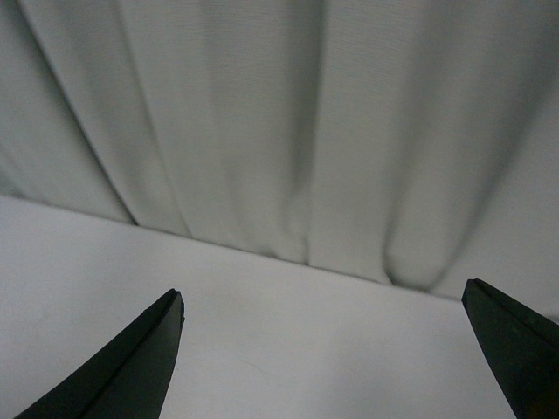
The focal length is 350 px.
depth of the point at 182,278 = 0.38 metres
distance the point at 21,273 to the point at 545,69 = 0.50 metres
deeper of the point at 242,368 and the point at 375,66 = the point at 242,368
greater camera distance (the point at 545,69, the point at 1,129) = the point at 1,129
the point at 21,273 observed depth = 0.39 metres
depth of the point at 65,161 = 0.37 metres
